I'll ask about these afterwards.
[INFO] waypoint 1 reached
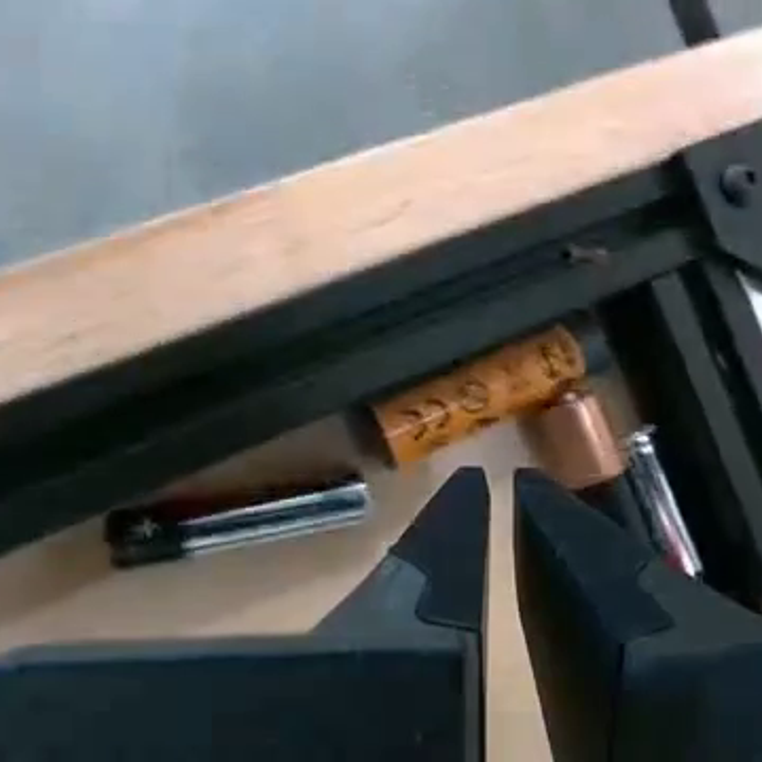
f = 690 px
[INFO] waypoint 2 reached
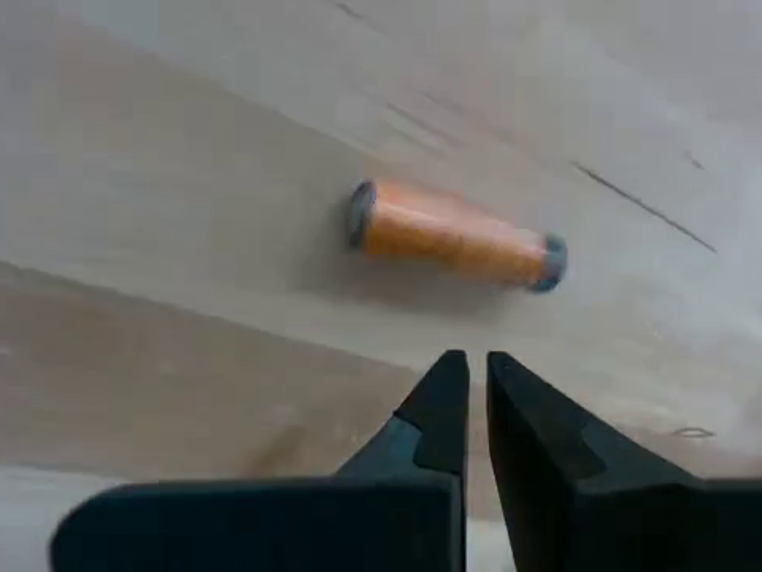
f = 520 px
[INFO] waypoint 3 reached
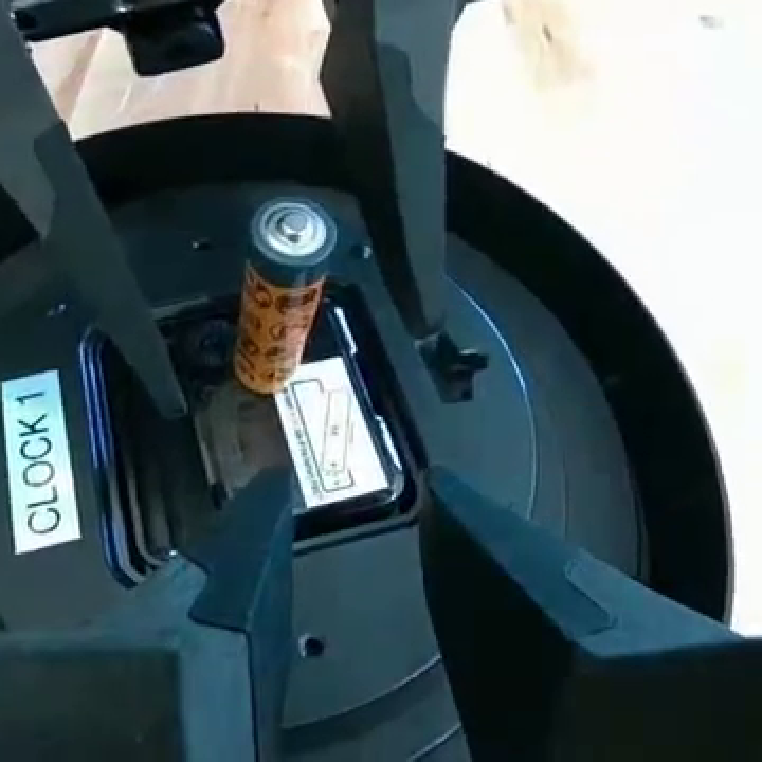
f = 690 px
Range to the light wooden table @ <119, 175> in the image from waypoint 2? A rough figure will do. About 4 in.
